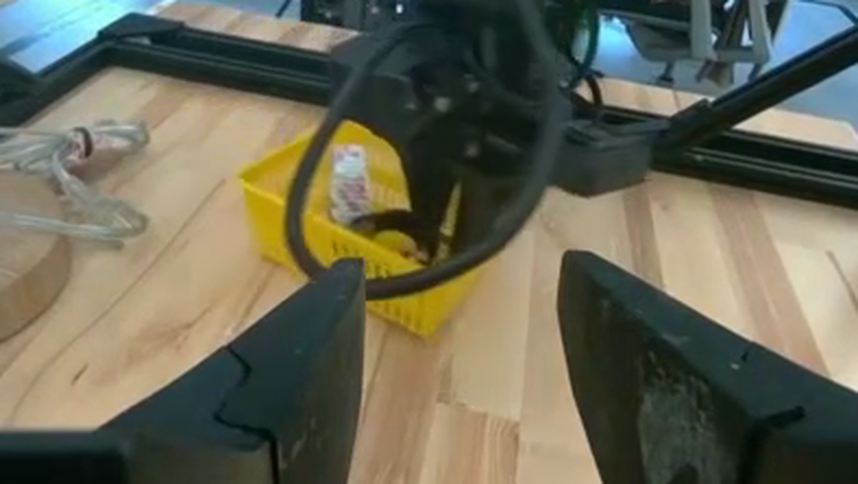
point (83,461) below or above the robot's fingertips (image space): below
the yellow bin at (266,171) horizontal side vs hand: left
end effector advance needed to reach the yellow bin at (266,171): 327 mm
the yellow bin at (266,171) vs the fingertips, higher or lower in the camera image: higher
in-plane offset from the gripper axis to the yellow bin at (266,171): left by 100 mm, down by 107 mm
